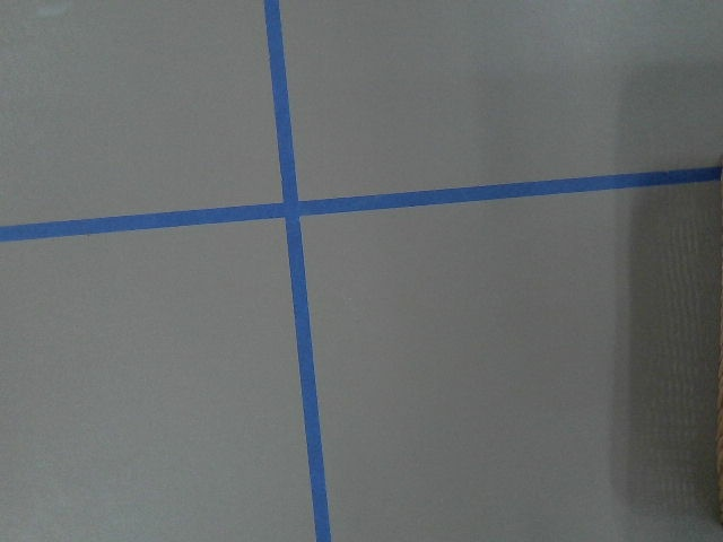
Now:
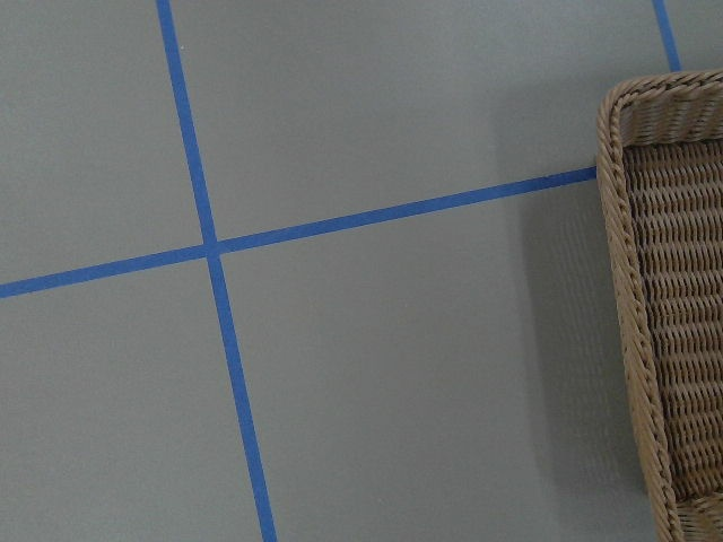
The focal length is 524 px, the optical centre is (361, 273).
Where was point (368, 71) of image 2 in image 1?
[487, 27]
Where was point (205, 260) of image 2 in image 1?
[282, 220]
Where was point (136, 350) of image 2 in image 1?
[198, 311]
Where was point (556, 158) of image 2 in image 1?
[680, 152]
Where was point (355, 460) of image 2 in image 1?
[421, 454]
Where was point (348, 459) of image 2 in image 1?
[414, 452]
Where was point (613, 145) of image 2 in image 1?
out of view
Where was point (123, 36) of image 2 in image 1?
out of view
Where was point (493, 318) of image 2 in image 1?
[587, 321]
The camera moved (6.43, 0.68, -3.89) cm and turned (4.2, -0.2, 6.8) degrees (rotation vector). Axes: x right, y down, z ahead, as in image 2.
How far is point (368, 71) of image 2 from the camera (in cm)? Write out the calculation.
Match in image 1: (487, 27)
Lens distortion: small
Without the rotation = (487, 27) rotated by (-4.2, 0.2, -6.8) degrees = (458, 59)
Shift in x = 458 - 368 = 90 px
Pixels from centre = 458 - 361 = 97 px
Depth = (focal length * move right - pixels from centre * move ahead) / shift = (524 * 6.43 - 97 * (-3.89)) / 90 = (3369.32 - (-377.33)) / 90 = 3746.65 / 90 = 41.6 cm
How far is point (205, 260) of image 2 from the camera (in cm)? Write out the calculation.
Match in image 1: (282, 220)
Lens distortion: small
Without the rotation = (282, 220) rotated by (-4.2, 0.2, -6.8) degrees = (281, 268)
Shift in x = 281 - 205 = 76 px
Pixels from centre = 281 - 361 = -80 px
Depth = (focal length * move right - pixels from centre * move ahead) / shift = (524 * 6.43 - (-80) * (-3.89)) / 76 = (3369.32 - 311.2) / 76 = 3058.12 / 76 = 40.2 cm
